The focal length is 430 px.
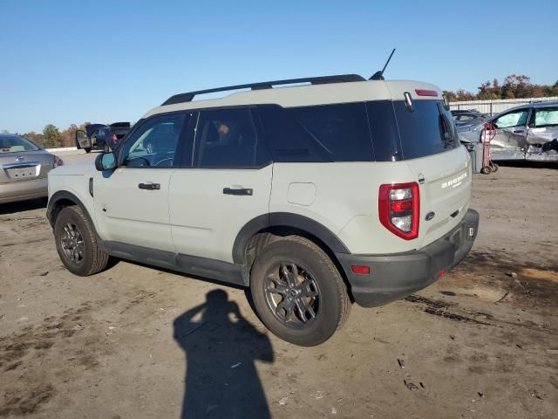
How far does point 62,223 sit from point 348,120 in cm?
373

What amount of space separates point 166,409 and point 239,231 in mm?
1366

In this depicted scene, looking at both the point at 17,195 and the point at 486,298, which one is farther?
the point at 17,195

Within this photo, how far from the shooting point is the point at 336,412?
259 centimetres

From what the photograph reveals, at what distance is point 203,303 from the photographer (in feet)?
13.7

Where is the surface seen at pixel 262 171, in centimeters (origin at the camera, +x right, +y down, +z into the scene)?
(-12, -29, 331)

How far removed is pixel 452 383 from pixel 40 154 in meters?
8.68

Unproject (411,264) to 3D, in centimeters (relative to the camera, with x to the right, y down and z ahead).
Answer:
(88, 36, 288)

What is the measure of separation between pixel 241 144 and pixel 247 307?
1536 mm

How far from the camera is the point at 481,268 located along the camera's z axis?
4.67 m

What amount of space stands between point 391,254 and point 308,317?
0.87 metres

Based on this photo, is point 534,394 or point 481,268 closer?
point 534,394

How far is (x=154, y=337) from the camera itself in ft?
11.8

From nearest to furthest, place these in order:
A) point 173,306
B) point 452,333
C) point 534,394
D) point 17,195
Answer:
point 534,394 < point 452,333 < point 173,306 < point 17,195

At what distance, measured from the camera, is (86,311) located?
414 cm

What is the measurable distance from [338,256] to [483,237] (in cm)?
362

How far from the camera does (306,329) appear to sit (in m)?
3.27

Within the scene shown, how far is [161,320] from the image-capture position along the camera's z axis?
388 centimetres

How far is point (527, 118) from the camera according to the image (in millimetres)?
11398

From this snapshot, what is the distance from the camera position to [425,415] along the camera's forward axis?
2.51m

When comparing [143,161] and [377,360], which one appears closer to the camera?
[377,360]

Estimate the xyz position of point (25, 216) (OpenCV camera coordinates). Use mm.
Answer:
(-5168, 133, 8812)

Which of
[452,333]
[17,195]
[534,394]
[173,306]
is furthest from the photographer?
[17,195]
